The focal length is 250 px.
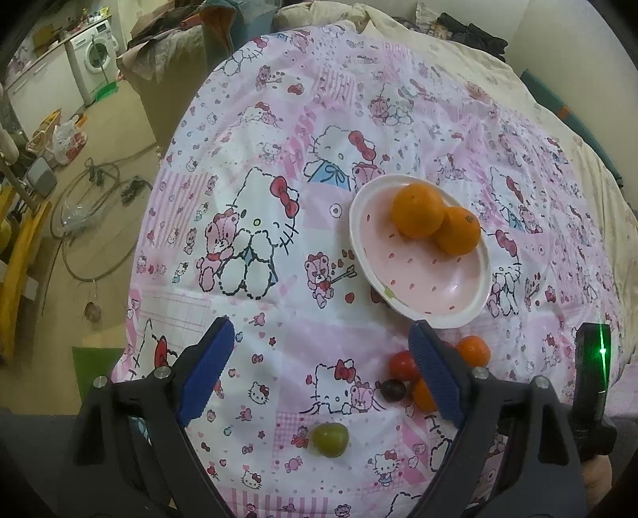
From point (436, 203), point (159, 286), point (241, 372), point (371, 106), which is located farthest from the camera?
point (371, 106)

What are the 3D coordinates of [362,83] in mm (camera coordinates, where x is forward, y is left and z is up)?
(411, -87, 356)

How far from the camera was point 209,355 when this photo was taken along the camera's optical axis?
0.275 feet

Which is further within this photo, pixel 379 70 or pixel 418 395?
pixel 379 70

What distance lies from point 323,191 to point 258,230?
95mm

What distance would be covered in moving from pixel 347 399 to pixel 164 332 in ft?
0.588

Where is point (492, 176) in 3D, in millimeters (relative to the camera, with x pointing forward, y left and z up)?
(360, -321, 149)

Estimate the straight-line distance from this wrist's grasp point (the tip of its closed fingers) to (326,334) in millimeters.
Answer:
89

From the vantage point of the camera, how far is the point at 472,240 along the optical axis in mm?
249

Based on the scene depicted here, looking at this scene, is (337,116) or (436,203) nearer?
(436,203)

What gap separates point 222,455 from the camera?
137 mm

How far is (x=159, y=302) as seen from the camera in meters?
0.205

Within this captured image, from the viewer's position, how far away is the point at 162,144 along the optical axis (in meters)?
0.728

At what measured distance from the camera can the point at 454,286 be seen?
0.266 m

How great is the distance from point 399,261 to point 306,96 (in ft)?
1.007

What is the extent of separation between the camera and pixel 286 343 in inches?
7.64

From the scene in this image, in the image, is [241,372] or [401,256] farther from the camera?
[401,256]

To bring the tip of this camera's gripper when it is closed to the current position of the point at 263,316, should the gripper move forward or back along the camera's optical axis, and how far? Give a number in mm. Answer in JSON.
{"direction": "forward", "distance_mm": 63}

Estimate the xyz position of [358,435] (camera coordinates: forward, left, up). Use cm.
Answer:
(17.3, -3.3, -15.9)

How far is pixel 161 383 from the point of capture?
0.060 m

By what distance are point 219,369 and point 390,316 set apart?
18.1cm

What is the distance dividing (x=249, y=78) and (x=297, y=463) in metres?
0.498

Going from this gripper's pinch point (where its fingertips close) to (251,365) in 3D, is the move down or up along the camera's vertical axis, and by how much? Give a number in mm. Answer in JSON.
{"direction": "down", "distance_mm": 54}

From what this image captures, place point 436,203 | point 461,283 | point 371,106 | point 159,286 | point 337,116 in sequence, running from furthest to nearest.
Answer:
1. point 371,106
2. point 337,116
3. point 461,283
4. point 436,203
5. point 159,286

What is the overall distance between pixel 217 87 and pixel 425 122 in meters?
0.382

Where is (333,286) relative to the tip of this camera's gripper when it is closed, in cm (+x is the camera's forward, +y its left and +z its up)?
(10.3, -1.3, 0.6)

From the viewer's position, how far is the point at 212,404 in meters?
0.157
